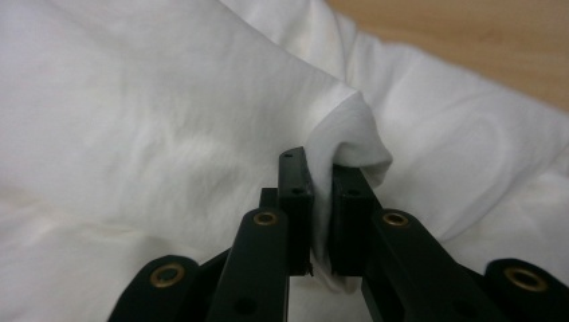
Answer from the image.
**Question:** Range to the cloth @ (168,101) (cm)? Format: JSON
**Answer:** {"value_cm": 14}

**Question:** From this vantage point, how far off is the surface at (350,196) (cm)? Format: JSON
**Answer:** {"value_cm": 8}

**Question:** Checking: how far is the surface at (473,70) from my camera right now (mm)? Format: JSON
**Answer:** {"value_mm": 157}

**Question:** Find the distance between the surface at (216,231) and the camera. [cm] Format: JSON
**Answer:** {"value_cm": 12}

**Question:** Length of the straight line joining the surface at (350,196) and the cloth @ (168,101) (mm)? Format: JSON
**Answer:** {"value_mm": 107}

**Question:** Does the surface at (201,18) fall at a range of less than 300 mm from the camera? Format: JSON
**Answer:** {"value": true}

